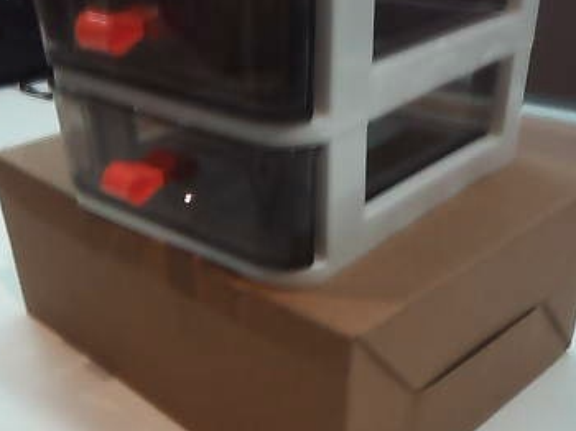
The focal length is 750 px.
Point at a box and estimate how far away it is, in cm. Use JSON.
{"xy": [334, 387], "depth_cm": 24.4}
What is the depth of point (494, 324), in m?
0.302
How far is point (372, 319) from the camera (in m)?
0.239
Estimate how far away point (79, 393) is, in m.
0.357
